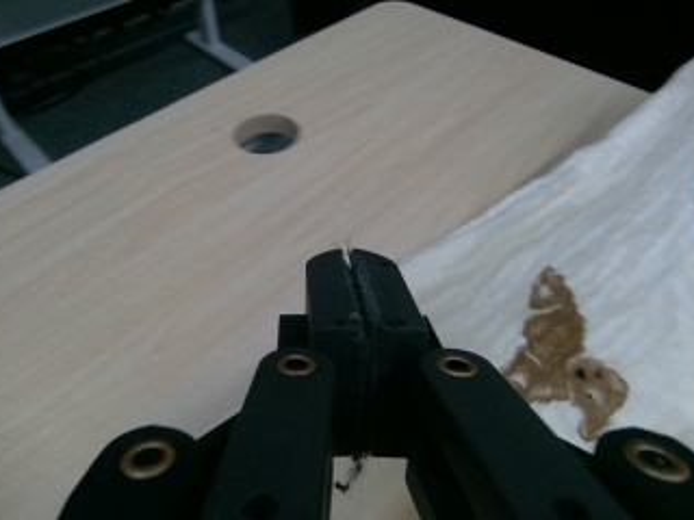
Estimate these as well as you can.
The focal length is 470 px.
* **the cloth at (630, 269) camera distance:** 26 cm.
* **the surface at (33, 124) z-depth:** 141 cm.
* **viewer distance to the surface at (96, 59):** 165 cm.
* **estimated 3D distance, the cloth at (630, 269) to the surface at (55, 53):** 202 cm.
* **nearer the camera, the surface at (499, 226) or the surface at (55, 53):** The surface at (499, 226).
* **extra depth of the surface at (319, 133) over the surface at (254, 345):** 11 cm.
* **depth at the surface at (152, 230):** 28 cm.
